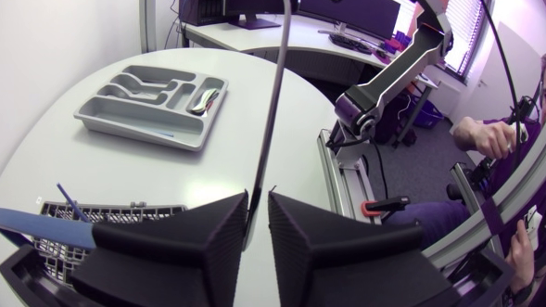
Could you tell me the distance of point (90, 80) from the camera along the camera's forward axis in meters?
0.52

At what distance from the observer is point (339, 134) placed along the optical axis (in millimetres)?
419

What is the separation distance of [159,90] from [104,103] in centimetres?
16.9

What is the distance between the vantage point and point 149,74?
54.5 centimetres

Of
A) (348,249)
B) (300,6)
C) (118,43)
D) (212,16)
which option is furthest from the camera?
(300,6)

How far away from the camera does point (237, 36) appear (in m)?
1.00

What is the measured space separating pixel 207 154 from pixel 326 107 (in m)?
0.40

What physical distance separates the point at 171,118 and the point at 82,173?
0.25 m

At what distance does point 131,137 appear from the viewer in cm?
38.6

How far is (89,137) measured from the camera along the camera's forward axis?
0.37 metres

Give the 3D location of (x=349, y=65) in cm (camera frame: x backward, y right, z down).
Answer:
(-212.4, 87.7, -97.9)

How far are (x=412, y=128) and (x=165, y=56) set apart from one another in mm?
2534

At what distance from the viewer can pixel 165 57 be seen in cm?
69.9

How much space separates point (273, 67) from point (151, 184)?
0.63 metres

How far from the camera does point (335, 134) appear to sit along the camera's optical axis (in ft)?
1.43

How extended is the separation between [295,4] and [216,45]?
2.627ft

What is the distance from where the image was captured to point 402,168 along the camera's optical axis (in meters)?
1.58

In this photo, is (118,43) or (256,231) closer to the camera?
(256,231)

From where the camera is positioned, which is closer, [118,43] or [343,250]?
[343,250]

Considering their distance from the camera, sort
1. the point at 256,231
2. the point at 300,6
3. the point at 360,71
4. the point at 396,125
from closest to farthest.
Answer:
the point at 256,231 < the point at 300,6 < the point at 396,125 < the point at 360,71

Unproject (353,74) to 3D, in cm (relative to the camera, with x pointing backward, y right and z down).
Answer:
(-220.3, 95.5, -90.0)

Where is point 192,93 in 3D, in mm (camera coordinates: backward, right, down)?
(-487, -203, -151)

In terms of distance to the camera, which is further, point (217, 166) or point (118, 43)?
point (118, 43)
